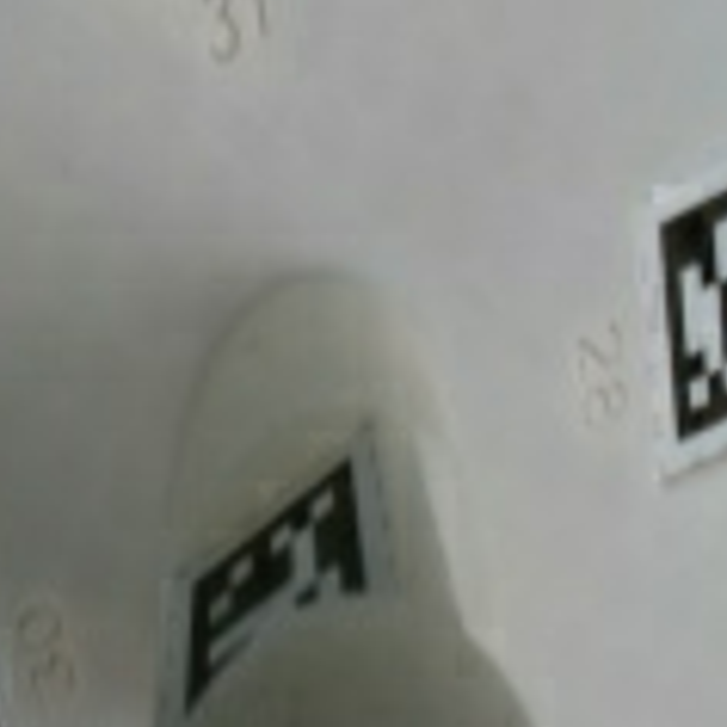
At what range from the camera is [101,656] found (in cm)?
14.7

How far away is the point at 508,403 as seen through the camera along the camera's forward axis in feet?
0.480

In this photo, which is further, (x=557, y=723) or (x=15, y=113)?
(x=557, y=723)

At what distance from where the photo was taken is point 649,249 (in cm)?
14.4

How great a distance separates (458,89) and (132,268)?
4.8 centimetres

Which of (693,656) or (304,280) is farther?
(693,656)

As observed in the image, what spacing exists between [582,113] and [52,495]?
0.269 ft

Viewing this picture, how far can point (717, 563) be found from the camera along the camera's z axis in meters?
0.156

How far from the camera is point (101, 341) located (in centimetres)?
13.7

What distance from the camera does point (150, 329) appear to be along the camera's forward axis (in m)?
0.138

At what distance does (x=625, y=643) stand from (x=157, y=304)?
8.0 centimetres

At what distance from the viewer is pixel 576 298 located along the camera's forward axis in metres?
0.144

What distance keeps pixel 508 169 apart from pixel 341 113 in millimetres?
24

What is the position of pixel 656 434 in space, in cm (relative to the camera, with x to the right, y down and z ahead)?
(4.4, 0.6, 15.0)

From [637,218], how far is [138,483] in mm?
76

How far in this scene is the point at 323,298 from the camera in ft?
0.444

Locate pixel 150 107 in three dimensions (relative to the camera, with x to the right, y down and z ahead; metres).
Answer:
(-0.029, -0.019, 0.132)

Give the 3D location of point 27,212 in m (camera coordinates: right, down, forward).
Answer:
(-0.046, -0.012, 0.133)

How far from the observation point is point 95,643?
14.6 centimetres
